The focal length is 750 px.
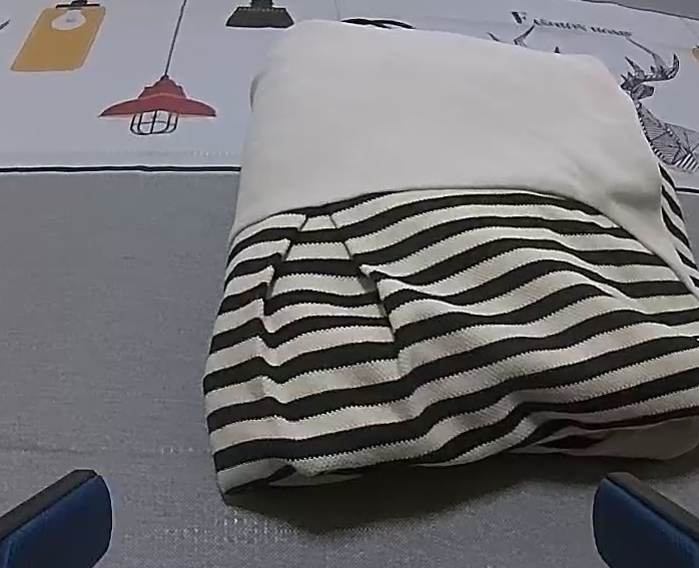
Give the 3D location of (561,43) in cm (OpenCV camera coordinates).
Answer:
(18.8, -21.5, 62.3)

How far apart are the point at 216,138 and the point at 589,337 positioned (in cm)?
28.3

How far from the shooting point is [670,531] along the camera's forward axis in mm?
105

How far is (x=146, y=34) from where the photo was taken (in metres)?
0.57

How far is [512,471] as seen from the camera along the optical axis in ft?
1.02

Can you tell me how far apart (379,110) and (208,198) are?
0.12 metres

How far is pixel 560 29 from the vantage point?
2.111 ft

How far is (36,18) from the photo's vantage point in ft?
1.89

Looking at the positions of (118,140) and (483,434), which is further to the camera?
(118,140)

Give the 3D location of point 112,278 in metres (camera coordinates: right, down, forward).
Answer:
(-0.123, -0.003, 0.375)

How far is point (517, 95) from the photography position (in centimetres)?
37.6

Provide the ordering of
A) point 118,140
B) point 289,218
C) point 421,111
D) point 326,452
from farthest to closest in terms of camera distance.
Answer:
point 118,140 → point 421,111 → point 289,218 → point 326,452

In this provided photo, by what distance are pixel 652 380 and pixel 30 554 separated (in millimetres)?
245

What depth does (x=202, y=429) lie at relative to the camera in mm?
317

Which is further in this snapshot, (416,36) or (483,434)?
(416,36)

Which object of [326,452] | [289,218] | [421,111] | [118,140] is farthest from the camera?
[118,140]

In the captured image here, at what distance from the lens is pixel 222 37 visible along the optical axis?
1.869ft

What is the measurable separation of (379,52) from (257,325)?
0.18 meters

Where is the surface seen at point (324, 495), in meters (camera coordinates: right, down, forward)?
(-0.010, 0.087, 0.299)

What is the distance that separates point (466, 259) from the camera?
30.0 centimetres

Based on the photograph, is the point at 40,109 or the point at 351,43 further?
the point at 40,109

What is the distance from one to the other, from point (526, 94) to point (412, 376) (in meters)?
0.19

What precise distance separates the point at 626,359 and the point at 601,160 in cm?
11.6
